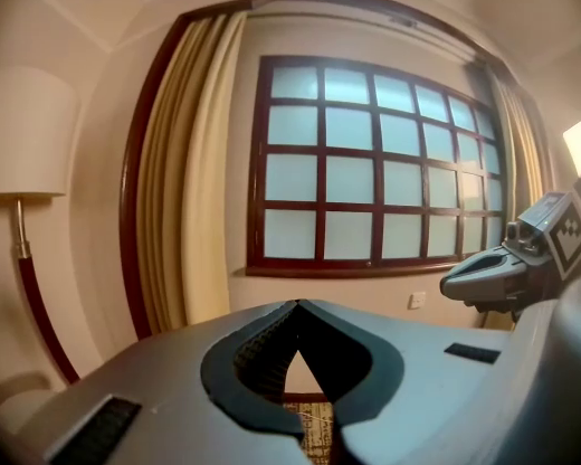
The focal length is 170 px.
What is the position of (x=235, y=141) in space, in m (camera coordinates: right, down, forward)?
(-0.261, -0.416, 0.694)

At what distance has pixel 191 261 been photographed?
0.493m

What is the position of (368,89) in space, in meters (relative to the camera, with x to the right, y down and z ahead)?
(0.405, -0.743, 0.649)

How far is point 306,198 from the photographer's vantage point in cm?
72.8

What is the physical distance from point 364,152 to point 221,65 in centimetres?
72.8

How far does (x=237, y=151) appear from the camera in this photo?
2.294 ft

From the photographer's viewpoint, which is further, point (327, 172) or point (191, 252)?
point (327, 172)

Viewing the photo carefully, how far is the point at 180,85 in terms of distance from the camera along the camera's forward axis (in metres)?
0.439

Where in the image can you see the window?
[372, 161]

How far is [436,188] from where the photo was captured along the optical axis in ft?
2.265

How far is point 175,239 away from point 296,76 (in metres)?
0.931

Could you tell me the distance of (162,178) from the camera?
48.5cm

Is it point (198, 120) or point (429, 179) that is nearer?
point (198, 120)

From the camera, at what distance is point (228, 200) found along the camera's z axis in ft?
2.380

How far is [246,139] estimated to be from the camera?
691 millimetres

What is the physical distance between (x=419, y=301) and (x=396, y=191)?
60.3cm

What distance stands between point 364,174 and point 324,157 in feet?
0.673
